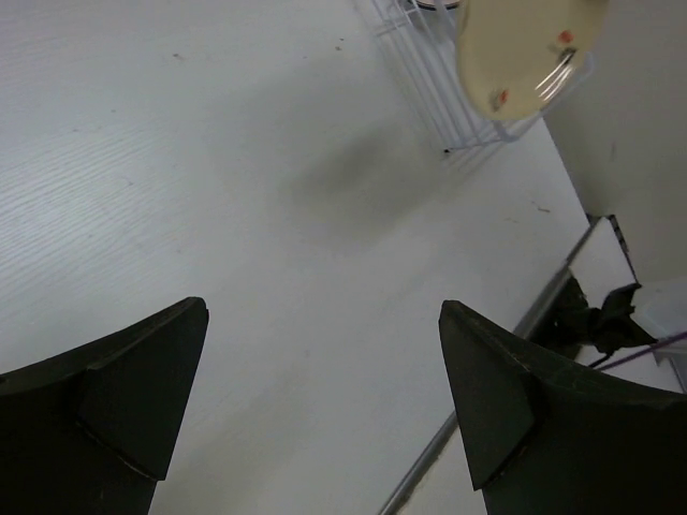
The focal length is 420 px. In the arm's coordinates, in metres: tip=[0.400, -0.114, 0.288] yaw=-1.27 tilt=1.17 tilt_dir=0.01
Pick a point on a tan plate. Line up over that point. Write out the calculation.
Tan plate: at (521, 48)
Where the gripper would land: (156, 328)
Offset right in the picture ≈ 0.186 m
Offset up in the picture ≈ 0.203 m
Picture right, in the arm's axes = (cos(yaw), sin(yaw)) = (cos(-1.27), sin(-1.27)) = (0.296, -0.955)
Picture up, in the arm's axes = (-sin(yaw), cos(yaw)) = (0.955, 0.296)
Move = offset right × picture right + offset up × picture up = 0.186 × (0.296, -0.955) + 0.203 × (0.955, 0.296) = (0.249, -0.118) m
Target = tip + move = (0.400, -0.114) + (0.249, -0.118) = (0.649, -0.232) m
Length of the move = √(0.249² + (-0.118)²) = 0.276 m
Lined up before the move (within 0.02 m)? 0.276 ≥ 0.02, so no
